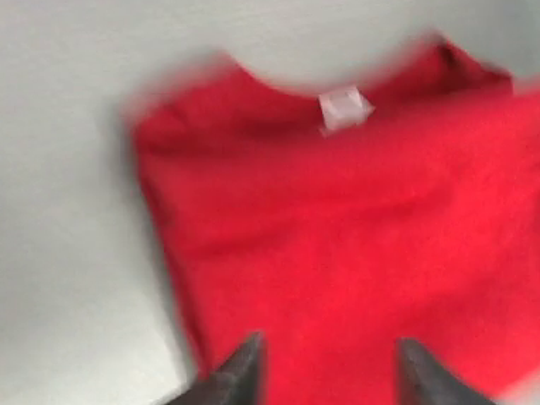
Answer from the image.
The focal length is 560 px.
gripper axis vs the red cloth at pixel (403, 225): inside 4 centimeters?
No.
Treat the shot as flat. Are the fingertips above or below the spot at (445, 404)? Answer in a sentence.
The fingertips appear above the spot at (445, 404) in the shot.
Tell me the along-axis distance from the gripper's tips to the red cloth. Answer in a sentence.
Only counting the approach direction, the red cloth is forward of the fingertip plane by 13.0 centimeters.
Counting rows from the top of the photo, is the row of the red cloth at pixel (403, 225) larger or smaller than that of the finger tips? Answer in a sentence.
The row number is smaller for the red cloth at pixel (403, 225).
